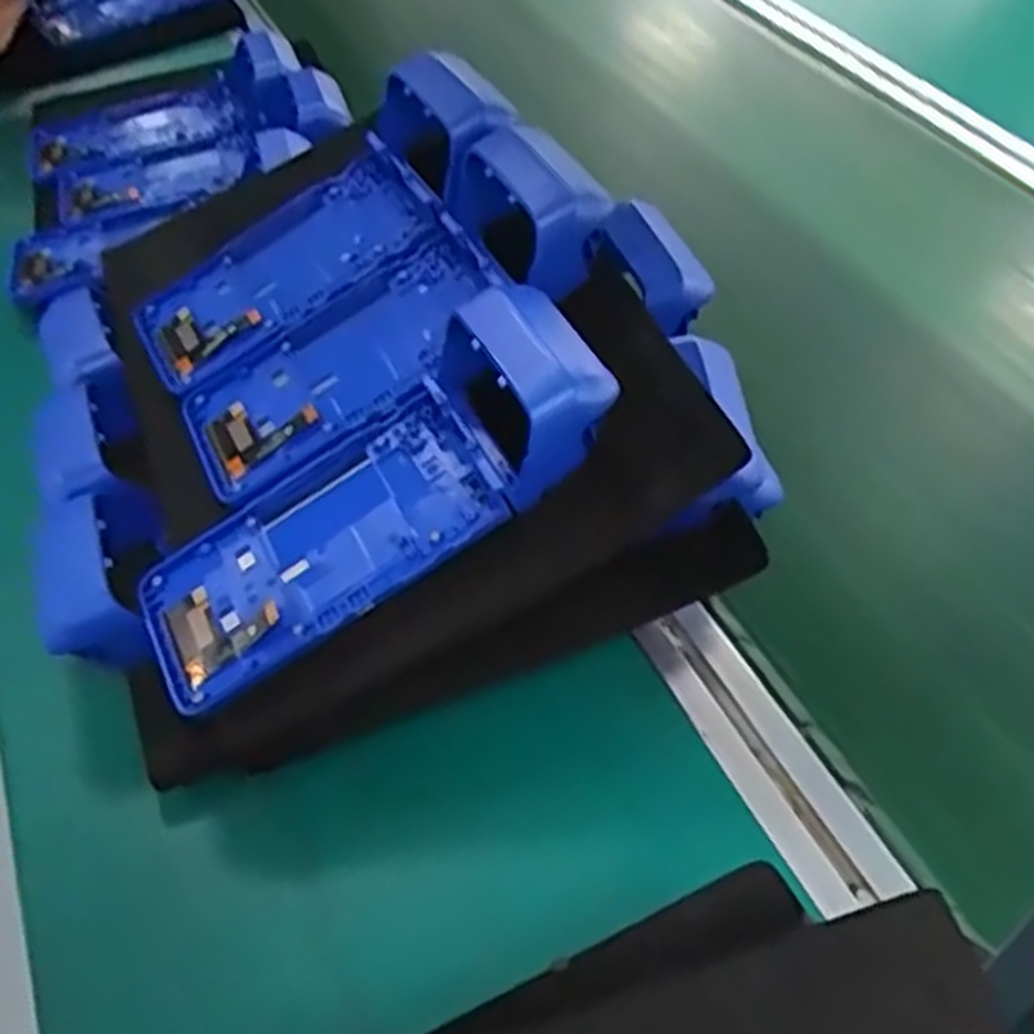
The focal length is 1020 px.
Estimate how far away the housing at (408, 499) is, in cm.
44.8
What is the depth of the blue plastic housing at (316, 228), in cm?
53.9
